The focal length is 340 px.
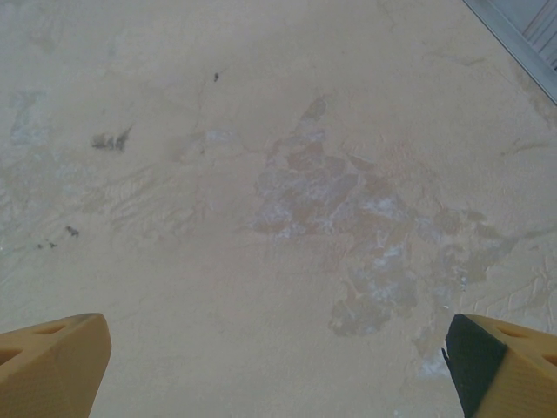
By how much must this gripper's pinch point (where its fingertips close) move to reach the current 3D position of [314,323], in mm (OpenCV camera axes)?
(23, 40, 122)

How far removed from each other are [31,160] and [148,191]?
10.4cm

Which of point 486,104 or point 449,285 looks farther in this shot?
point 486,104

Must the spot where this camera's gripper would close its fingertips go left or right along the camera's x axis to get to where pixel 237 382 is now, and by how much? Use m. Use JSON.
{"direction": "left", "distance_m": 0.025}

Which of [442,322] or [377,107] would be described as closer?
[442,322]

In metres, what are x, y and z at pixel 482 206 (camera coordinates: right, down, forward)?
(0.141, 0.000, 0.232)

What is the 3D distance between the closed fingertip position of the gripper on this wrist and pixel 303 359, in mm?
131

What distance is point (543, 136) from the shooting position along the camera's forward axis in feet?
0.81

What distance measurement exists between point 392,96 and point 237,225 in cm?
15.6

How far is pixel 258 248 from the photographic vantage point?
0.23m

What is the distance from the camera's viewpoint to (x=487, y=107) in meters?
0.26

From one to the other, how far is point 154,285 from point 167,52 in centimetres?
19.8

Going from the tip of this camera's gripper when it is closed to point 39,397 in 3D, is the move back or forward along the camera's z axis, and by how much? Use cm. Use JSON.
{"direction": "back", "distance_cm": 2.5}

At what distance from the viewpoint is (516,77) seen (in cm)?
26.3

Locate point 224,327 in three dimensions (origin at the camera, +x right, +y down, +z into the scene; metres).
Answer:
(-0.033, 0.077, 0.219)

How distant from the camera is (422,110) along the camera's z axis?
0.851ft

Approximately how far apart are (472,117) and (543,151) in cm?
5.3

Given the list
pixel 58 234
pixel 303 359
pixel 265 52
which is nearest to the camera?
pixel 303 359

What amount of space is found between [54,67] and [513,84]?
381 millimetres

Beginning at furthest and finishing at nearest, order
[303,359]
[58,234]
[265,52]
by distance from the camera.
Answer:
[265,52], [58,234], [303,359]

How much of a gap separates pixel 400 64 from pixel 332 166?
0.11 m

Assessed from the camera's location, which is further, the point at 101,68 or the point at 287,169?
the point at 101,68

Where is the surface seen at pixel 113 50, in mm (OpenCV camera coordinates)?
(-144, -139, 301)

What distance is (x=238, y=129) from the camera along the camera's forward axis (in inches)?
10.45

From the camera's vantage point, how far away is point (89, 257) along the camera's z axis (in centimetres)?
24.1

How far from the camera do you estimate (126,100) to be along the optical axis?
0.925 feet

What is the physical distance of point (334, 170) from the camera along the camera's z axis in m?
0.25
